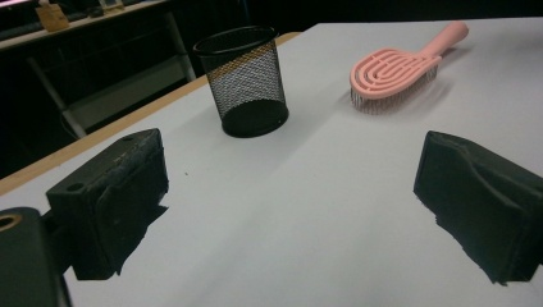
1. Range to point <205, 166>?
28.5 cm
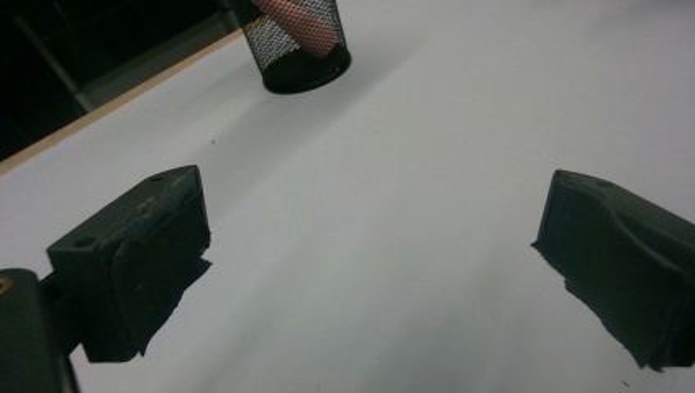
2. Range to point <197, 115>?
31.6 cm
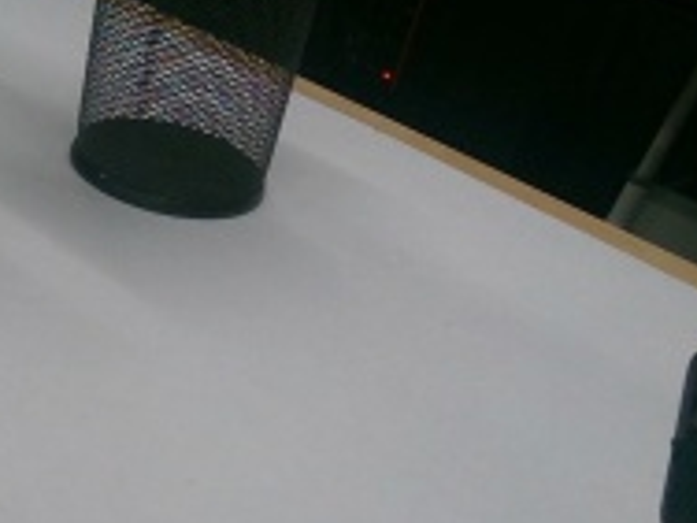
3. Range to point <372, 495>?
20.9 cm
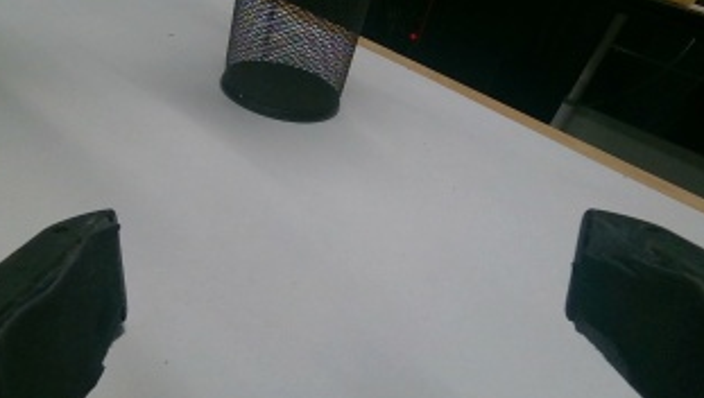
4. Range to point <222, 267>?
18.9 cm
